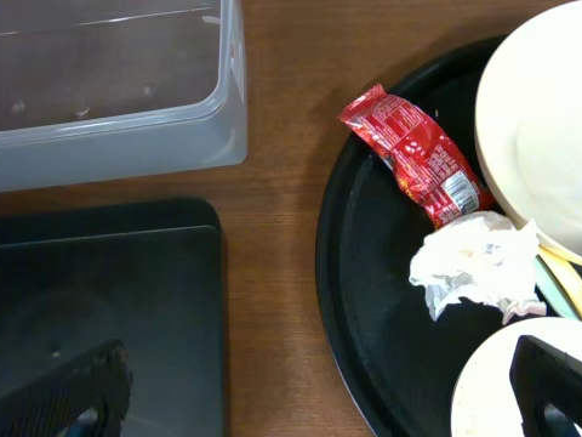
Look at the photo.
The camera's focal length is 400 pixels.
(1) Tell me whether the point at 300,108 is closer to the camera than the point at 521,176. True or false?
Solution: false
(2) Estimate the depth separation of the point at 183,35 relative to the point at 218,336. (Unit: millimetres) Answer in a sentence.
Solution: Compared with the point at 218,336, the point at 183,35 is farther from the lens by 88 mm.
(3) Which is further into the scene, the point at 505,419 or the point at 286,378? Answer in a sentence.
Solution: Of the two, the point at 505,419 and the point at 286,378, the farther is the point at 286,378.
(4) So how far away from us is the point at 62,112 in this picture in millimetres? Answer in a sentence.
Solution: Looking through the camera, the point at 62,112 is about 360 mm away.
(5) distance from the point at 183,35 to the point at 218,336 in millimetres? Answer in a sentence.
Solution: Measured point to point, the point at 183,35 and the point at 218,336 are 268 mm apart.
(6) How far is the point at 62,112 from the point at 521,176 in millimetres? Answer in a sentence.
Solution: In the real scene, the point at 62,112 and the point at 521,176 are separated by 385 mm, point to point.
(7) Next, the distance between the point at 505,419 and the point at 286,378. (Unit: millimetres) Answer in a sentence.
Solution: The point at 505,419 and the point at 286,378 sit about 135 mm from each other.
